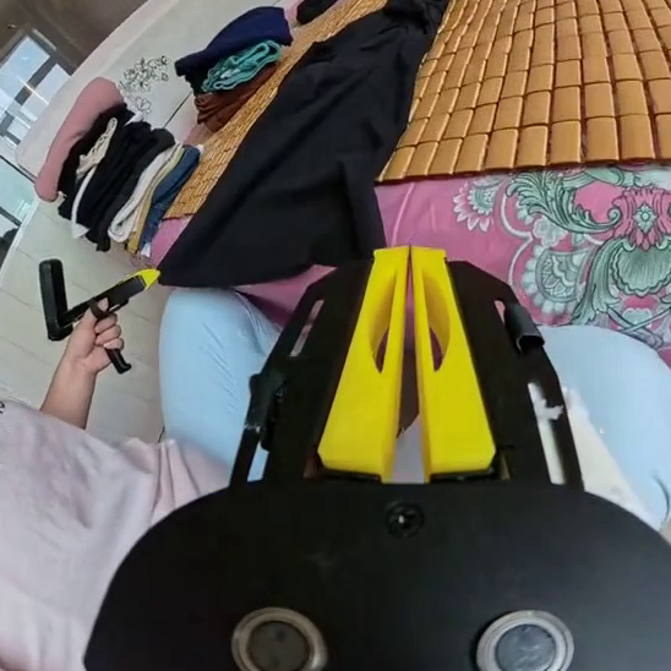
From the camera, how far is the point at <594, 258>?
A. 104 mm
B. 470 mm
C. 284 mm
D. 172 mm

D.

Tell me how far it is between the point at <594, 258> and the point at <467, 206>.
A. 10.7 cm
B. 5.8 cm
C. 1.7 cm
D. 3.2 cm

A.

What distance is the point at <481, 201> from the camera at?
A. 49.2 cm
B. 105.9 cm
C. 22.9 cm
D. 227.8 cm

C.

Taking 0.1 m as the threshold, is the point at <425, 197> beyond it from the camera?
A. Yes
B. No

A.

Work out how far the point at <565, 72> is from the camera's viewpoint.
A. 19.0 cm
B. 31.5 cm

A.

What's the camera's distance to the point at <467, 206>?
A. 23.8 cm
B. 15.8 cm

A.

